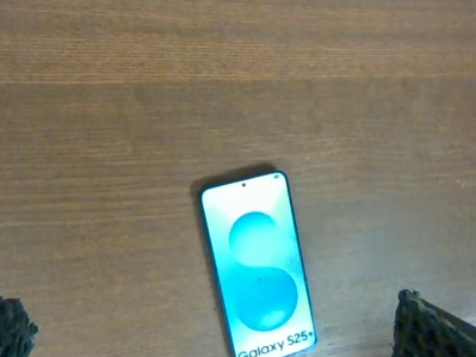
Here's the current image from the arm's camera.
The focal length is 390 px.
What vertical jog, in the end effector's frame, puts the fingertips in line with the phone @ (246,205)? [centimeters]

8.2 down

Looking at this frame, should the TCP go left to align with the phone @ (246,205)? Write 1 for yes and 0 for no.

0

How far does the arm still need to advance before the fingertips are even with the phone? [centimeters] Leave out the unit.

20.0

